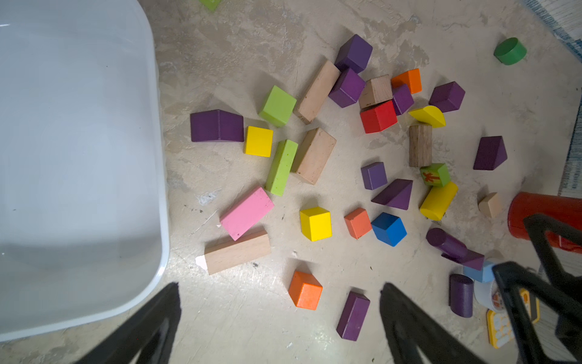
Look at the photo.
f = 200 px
Which is the closer of the two, the wedge or the cylinder?
wedge
Next: overall length of the wedge. Measure in meters. Just the number.
0.055
